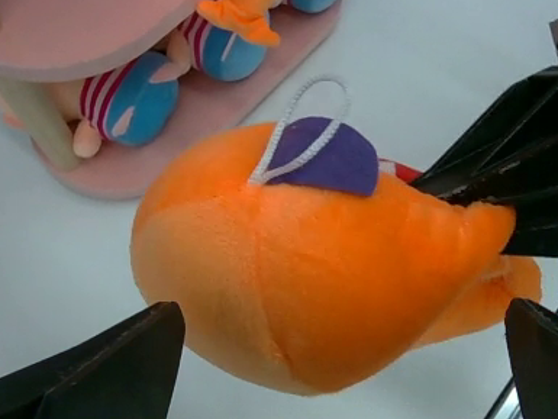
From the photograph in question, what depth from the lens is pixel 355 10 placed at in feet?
2.220

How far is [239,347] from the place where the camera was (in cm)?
15.8

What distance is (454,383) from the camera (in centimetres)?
47.8

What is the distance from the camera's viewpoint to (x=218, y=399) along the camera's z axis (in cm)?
47.8

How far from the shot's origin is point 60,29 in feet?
1.346

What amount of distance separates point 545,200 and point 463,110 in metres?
0.476

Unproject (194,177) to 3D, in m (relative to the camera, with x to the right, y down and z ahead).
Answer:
(-0.023, -0.009, 0.163)

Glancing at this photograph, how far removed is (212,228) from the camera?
15.2 centimetres

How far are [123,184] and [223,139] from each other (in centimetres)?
39.5

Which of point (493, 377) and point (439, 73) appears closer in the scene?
point (493, 377)

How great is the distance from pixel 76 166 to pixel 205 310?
42.7cm

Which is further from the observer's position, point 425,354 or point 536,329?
point 425,354

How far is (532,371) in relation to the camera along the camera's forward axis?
0.395ft

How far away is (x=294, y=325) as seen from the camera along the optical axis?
146mm

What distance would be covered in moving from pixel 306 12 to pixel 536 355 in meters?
0.560

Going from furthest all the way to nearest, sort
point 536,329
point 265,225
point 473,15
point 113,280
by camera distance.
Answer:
point 473,15 → point 113,280 → point 265,225 → point 536,329

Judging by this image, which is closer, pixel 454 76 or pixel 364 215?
pixel 364 215

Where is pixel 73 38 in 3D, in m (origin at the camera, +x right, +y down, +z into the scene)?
(-0.139, -0.116, 0.407)

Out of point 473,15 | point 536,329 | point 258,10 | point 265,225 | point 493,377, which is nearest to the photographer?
point 536,329

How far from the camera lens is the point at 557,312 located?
50.6cm

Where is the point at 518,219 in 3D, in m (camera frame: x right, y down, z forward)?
(0.074, 0.003, 0.169)

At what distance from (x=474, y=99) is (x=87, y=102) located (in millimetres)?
396

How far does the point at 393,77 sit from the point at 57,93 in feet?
1.125
